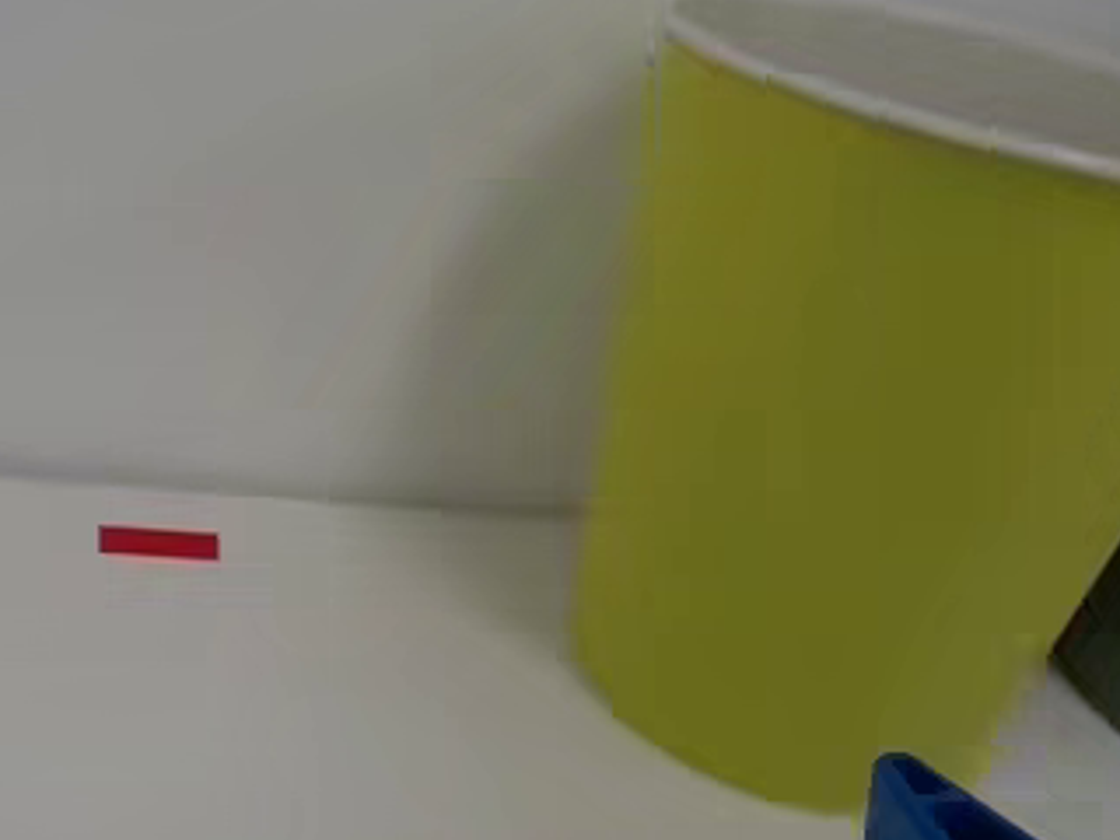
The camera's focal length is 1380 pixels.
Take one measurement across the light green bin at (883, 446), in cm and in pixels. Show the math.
Physical size: about 28.7 cm
Edges: (849, 814), (956, 30)
Size in pixels = sqrt((956 - 849)^2 + (814 - 30)^2) = 791 px
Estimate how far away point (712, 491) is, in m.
0.42
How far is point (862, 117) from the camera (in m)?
0.35
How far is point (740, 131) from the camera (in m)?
0.38
